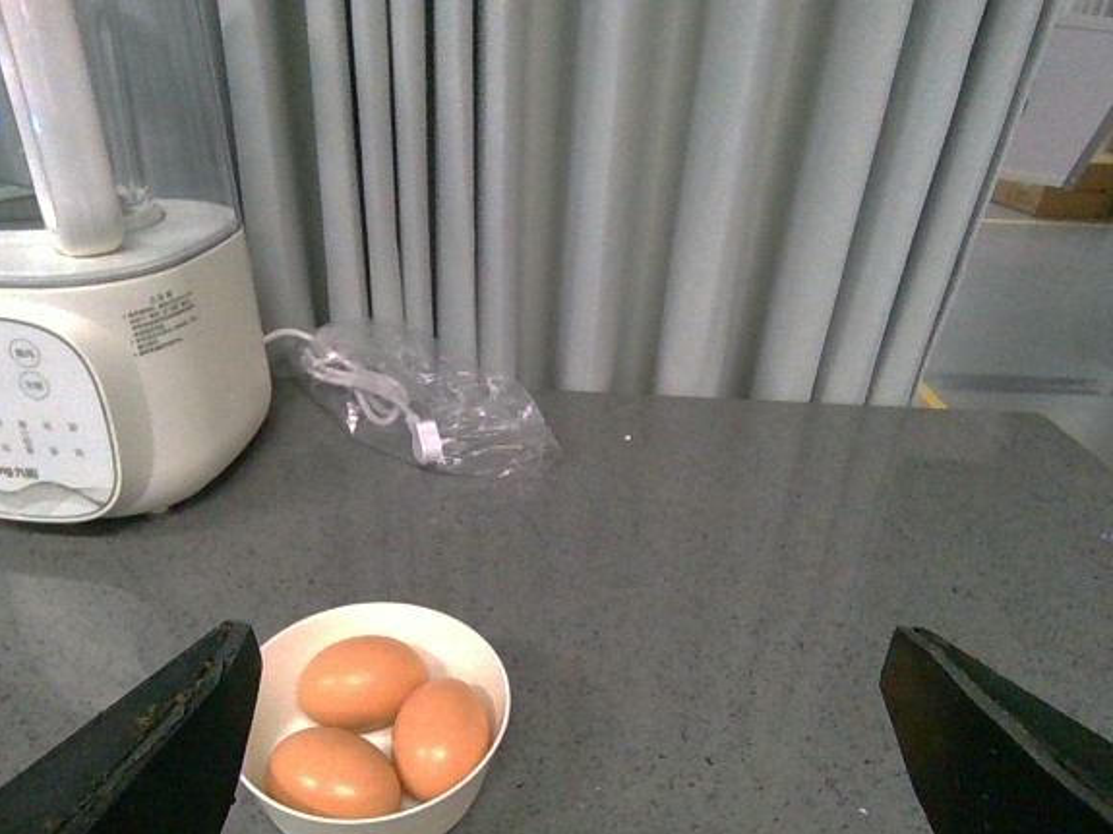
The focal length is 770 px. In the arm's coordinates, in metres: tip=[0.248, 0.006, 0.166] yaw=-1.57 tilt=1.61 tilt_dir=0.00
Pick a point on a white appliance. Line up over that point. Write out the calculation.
White appliance: pixel (74, 372)
Spot straight below the gripper: below the picture
Gap right in the picture: about -0.242 m
Gap up in the picture: about 0.321 m
Picture right, in the arm's axes = (cos(yaw), sin(yaw)) = (cos(-1.57), sin(-1.57)) = (0.001, -1.000)
Picture up, in the arm's axes = (-sin(yaw), cos(yaw)) = (1.000, 0.001)
Move = gap right * picture right + gap up * picture up = -0.242 * (0.001, -1.000) + 0.321 * (1.000, 0.001) = (0.321, 0.242) m
Goal = tip + move = (0.248, 0.006) + (0.321, 0.242) = (0.569, 0.248) m
Distance to move = sqrt(0.321^2 + 0.242^2) = 0.402 m
Already lined up (within 0.02 m)? 0.402 >= 0.02, so no
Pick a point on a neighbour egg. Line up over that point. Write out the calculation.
Neighbour egg: pixel (324, 773)
Spot straight below the gripper: below the picture
Gap right in the picture: about -0.078 m
Gap up in the picture: about 0.131 m
Picture right, in the arm's axes = (cos(yaw), sin(yaw)) = (cos(-1.57), sin(-1.57)) = (0.001, -1.000)
Picture up, in the arm's axes = (-sin(yaw), cos(yaw)) = (1.000, 0.001)
Move = gap right * picture right + gap up * picture up = -0.078 * (0.001, -1.000) + 0.131 * (1.000, 0.001) = (0.131, 0.078) m
Goal = tip + move = (0.248, 0.006) + (0.131, 0.078) = (0.379, 0.084) m
Distance to move = sqrt(0.131^2 + 0.078^2) = 0.152 m
Already lined up (within 0.02 m)? 0.152 >= 0.02, so no
